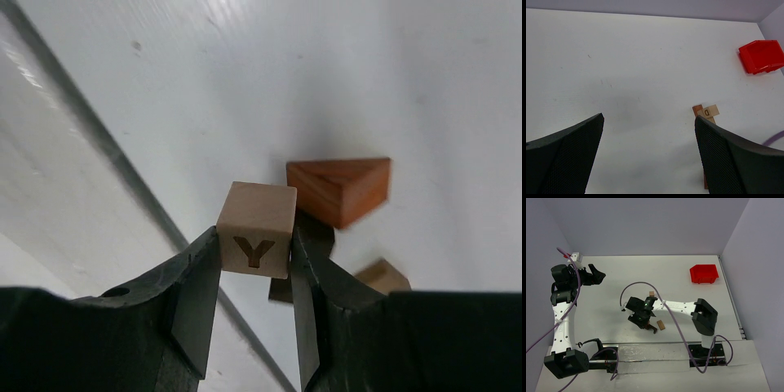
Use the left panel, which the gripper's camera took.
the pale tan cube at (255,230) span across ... 1.2 inches
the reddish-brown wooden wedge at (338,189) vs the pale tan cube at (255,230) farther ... the reddish-brown wooden wedge
